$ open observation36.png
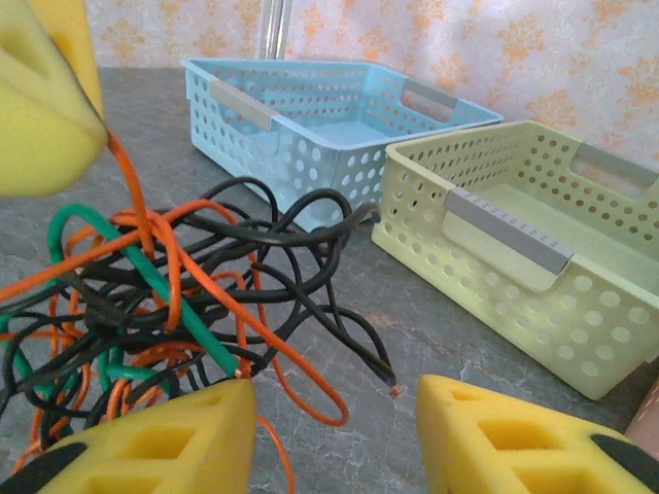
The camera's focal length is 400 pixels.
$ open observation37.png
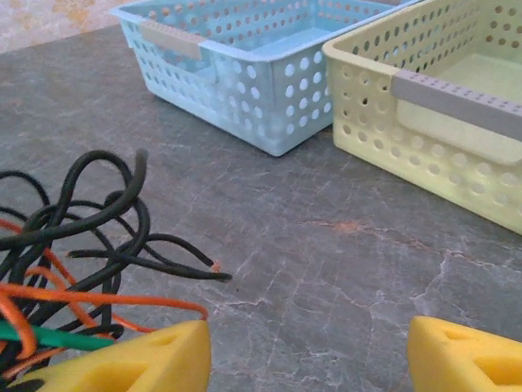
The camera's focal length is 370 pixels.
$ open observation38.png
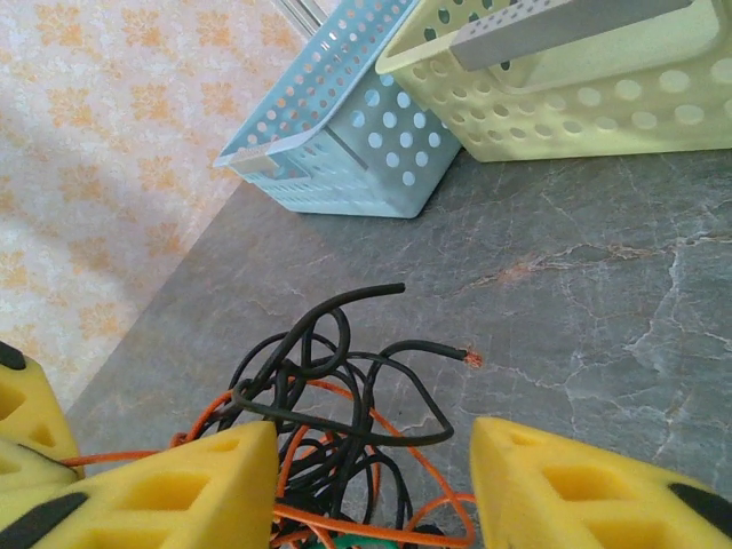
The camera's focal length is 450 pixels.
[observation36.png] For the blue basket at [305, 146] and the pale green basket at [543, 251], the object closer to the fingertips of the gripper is the pale green basket.
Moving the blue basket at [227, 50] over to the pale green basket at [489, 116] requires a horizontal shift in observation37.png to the right.
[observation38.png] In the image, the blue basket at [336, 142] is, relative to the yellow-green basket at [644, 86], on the left.
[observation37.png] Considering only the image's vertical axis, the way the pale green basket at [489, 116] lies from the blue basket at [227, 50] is down.
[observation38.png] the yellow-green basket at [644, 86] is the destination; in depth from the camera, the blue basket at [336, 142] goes closer
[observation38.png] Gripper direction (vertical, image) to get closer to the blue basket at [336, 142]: up.
